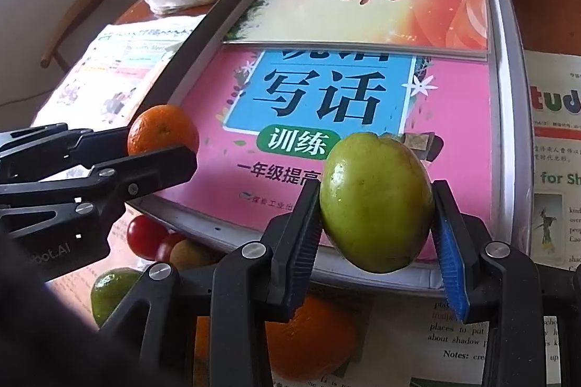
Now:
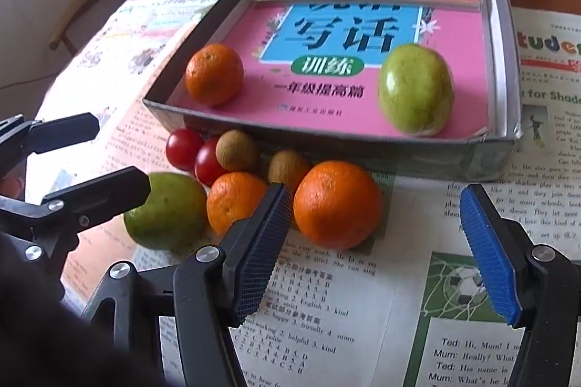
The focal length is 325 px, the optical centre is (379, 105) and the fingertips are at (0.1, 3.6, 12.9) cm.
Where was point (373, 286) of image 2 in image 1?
out of view
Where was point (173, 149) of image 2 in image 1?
[133, 237]
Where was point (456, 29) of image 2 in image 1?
[457, 89]
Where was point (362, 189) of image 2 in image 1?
[325, 331]
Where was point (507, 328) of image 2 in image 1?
out of view
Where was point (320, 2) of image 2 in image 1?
[295, 48]
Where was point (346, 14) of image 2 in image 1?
[324, 67]
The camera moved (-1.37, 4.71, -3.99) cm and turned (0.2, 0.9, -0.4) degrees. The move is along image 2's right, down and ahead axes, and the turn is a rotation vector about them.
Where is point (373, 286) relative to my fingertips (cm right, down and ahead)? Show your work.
In image 1: out of view, so can't triangulate
Depth by eye ≈ 13.2 cm
Right of the camera ≈ -0.3 cm
Down from the camera ≈ 8.3 cm
Offset = (right, down, depth) − fingertips = (-0.3, 8.3, 13.2) − (0.1, 3.6, 12.9) = (-0.4, 4.7, 0.3) cm
Between the fingers? no
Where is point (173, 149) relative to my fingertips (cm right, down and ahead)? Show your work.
In image 1: (133, 237)
Lens distortion: too large to triangulate
Depth by eye ≈ 16.7 cm
Right of the camera ≈ -12.5 cm
Down from the camera ≈ 2.7 cm
Offset = (right, down, depth) − fingertips = (-12.5, 2.7, 16.7) − (0.1, 3.6, 12.9) = (-12.6, -0.9, 3.8) cm
Between the fingers? no
